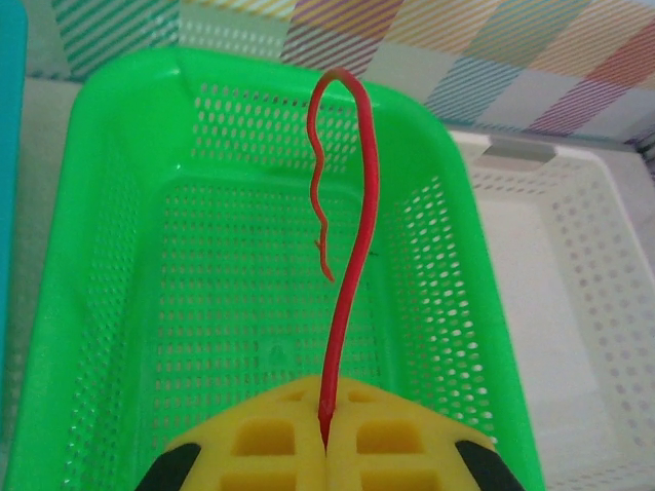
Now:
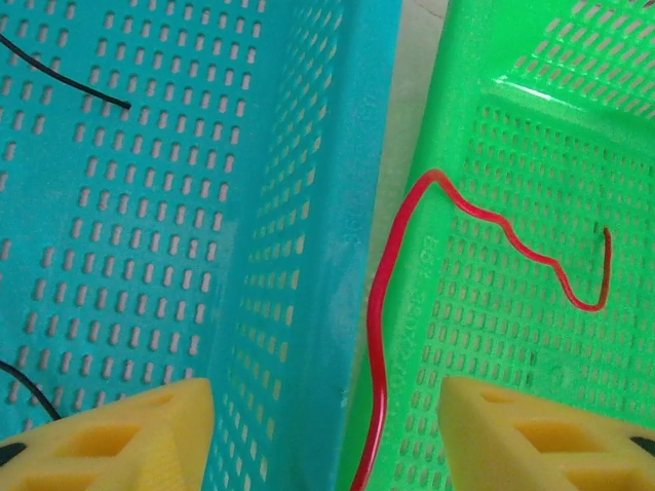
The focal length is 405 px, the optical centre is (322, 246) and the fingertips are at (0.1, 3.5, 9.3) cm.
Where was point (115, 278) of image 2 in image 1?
out of view
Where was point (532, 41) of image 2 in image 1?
[189, 139]
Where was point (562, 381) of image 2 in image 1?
[281, 355]
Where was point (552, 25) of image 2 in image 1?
[195, 127]
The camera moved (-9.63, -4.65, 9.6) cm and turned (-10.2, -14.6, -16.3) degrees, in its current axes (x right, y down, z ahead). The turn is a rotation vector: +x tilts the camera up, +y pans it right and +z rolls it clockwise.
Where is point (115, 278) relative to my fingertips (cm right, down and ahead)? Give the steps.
In image 1: out of view, so can't triangulate
Estimated depth ≈ 18.7 cm
Right of the camera = (x - centre x) × depth / focal length = (115 - 322) × 18.7 / 405 = -9.6 cm
Down from the camera = (y - centre y) × depth / focal length = (278 - 246) × 18.7 / 405 = 1.5 cm
Offset = (right, down, depth) - fingertips = (-9.6, 1.5, 18.7) - (0.1, 3.5, 9.3) = (-9.7, -2.0, 9.4) cm
Between the fingers? no
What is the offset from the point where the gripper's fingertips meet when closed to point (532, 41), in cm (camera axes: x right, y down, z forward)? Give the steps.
In image 1: (189, 139)
Lens distortion: small
Without the rotation = (189, 139) rotated by (10.2, 14.6, 16.3) degrees = (336, 44)
Shift in x = 336 - 532 = -196 px
Pixels from centre = 336 - 322 = 14 px
Depth = (focal length × move right - pixels from centre × move ahead) / shift = (405 × (-9.63) - 14 × 9.6) / (-196) = (-3900.15 - 134.4) / (-196) = -4034.55 / (-196) = 20.6 cm
Right of the camera ≈ 10.8 cm
Down from the camera ≈ -10.6 cm
Offset = (right, down, depth) - fingertips = (10.8, -10.6, 20.6) - (0.1, 3.5, 9.3) = (10.7, -14.1, 11.3) cm
Between the fingers? no
